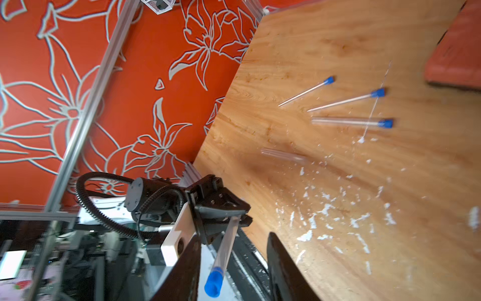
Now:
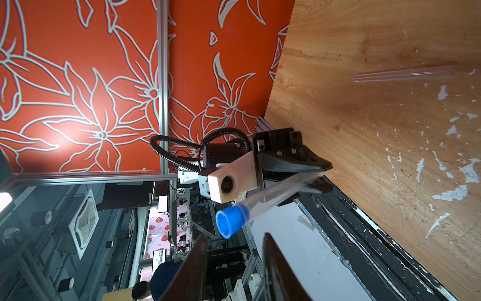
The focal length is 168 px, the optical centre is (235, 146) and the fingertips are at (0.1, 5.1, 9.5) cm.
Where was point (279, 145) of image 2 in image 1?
[208, 192]
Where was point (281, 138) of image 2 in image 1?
[209, 186]
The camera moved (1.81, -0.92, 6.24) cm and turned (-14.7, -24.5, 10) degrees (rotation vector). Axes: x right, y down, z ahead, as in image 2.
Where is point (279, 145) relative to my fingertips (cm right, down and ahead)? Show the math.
Same point in image 1: (208, 192)
Lens distortion: small
Corrected for the turn = (208, 192) rotated by (14.7, 24.5, -10) degrees = (286, 146)
Parallax in x = 286 − 279 = 7 px, too small to triangulate
Estimated depth ≈ 22.1 cm
Right of the camera = (x − centre x) × depth ÷ focal length = (279 − 235) × 22.1 ÷ 168 = 5.8 cm
Down from the camera = (y − centre y) × depth ÷ focal length = (145 − 146) × 22.1 ÷ 168 = -0.1 cm
From the fingertips = (right, down, depth) − fingertips = (5.8, -0.1, 22.1) − (0.1, 5.1, 9.5) = (5.7, -5.2, 12.6) cm
Between the fingers? no
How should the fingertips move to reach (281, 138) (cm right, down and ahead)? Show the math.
Same point in image 1: (209, 186)
Lens distortion: small
Corrected for the turn = (209, 186) rotated by (14.7, 24.5, -10) degrees = (286, 140)
Parallax in x = 286 − 281 = 5 px, too small to triangulate
Estimated depth ≈ 22.3 cm
Right of the camera = (x − centre x) × depth ÷ focal length = (281 − 235) × 22.3 ÷ 168 = 6.1 cm
Down from the camera = (y − centre y) × depth ÷ focal length = (138 − 146) × 22.3 ÷ 168 = -1.1 cm
From the fingertips = (right, down, depth) − fingertips = (6.1, -1.1, 22.3) − (0.1, 5.1, 9.5) = (6.0, -6.2, 12.8) cm
Between the fingers? no
